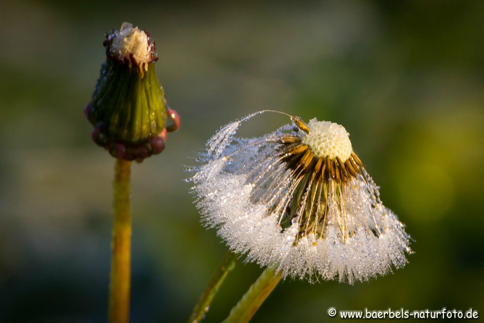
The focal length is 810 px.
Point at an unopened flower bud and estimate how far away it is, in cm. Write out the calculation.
Pixel: (129, 98)
Edge pixels: (125, 22), (133, 160)
Span in pixels = √((133 − 125)² + (160 − 22)²) = 138 px
Physical span ≈ 2.1 cm
Distance = focal length × physical span / span in pixels = 810 × 2.1 / 138 = 12.3 cm
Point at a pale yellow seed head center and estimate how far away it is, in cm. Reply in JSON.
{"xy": [328, 140], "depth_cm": 12.1}
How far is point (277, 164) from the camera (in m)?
0.13
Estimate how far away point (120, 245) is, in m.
0.13
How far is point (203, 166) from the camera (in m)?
0.13
